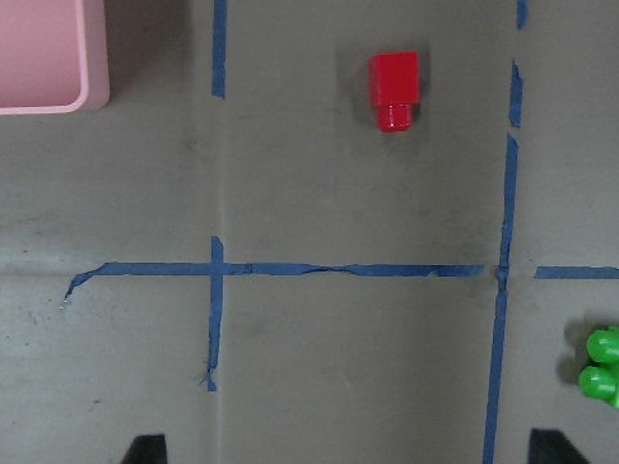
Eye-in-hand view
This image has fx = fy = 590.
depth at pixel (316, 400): 49.4 centimeters.
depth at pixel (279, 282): 47.8 centimeters.
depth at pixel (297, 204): 47.1 centimeters.
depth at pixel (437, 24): 46.5 centimeters.
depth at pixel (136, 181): 45.5 centimeters.
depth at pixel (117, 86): 44.5 centimeters.
